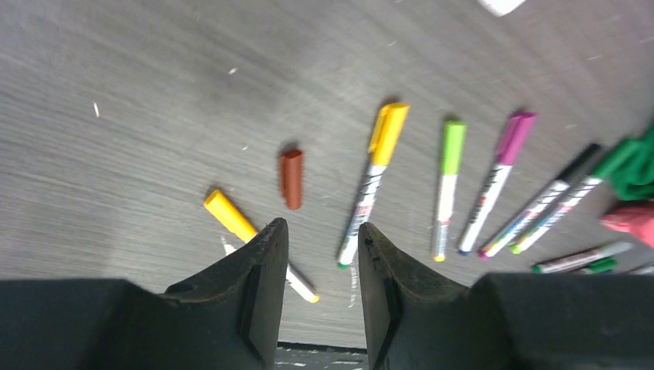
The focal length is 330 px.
Tool tip moves 4 cm along its heading. Still short of the brown pen cap afterwards?
Answer:
yes
Compared with the jaws, is the brown pen cap on the left or the right?
Answer:
left
lateral delta fingertips to the lime-capped pen at x=455, y=127
Answer:
right: 8.8 cm
how far is the yellow-capped pen at x=393, y=112 off the gripper centerline, left or right?
Answer:
right: 4.3 cm
Forward distance along the gripper's pointing direction, fingertips to the lime-capped pen at x=455, y=127?
Answer:
approx. 9.0 cm
